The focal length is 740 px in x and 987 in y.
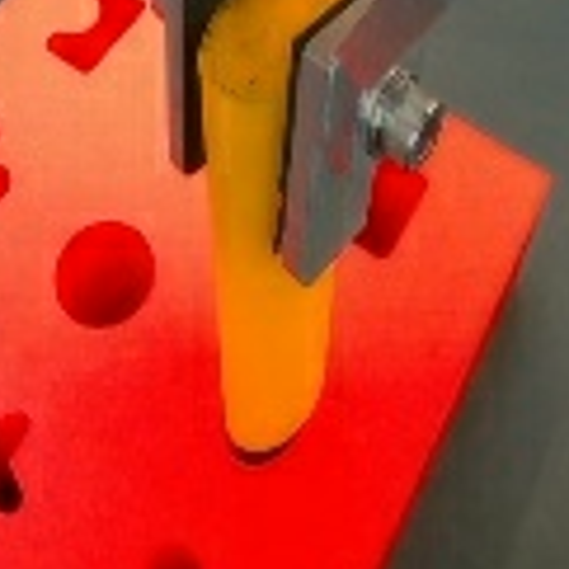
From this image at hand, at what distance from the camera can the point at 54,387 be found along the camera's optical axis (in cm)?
23.2

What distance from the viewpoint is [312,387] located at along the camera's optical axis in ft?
0.624

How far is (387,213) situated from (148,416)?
119 mm

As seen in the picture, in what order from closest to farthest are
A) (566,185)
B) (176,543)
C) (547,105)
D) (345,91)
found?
1. (345,91)
2. (176,543)
3. (566,185)
4. (547,105)

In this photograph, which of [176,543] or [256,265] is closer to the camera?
[256,265]

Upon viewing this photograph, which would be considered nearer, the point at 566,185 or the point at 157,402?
the point at 157,402

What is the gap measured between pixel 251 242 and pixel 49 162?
0.513 feet

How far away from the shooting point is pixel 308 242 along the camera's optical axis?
0.421ft

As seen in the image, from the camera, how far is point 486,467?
0.282 m

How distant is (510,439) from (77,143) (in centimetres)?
18.6

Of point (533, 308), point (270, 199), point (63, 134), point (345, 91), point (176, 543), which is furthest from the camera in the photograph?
point (533, 308)

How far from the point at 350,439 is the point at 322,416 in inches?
0.41

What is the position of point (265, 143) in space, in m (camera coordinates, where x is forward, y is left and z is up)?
(0.129, 0.003, 0.018)

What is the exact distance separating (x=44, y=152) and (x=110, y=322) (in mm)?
55

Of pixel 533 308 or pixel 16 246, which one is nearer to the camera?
pixel 16 246

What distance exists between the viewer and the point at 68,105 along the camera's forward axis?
288mm

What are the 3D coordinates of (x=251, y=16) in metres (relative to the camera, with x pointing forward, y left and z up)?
(0.132, 0.006, 0.035)

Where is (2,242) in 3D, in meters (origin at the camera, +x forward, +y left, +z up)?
(0.257, 0.101, 0.011)

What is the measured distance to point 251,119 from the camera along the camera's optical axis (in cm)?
12.6

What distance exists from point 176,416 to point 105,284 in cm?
6.7

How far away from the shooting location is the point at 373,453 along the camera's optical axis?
0.228 m

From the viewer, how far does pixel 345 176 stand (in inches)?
4.95

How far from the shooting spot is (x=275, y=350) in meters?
0.168
